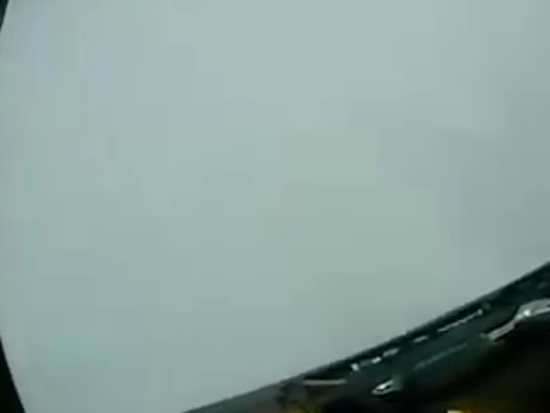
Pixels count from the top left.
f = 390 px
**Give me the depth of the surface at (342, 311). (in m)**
~0.622 m.

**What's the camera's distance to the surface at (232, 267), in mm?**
~630 mm.

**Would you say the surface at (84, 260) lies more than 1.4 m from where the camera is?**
No.

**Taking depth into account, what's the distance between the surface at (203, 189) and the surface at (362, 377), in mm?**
~448 mm.

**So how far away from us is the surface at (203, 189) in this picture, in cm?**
~66.2 cm.

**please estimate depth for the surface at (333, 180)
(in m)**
~0.684 m.

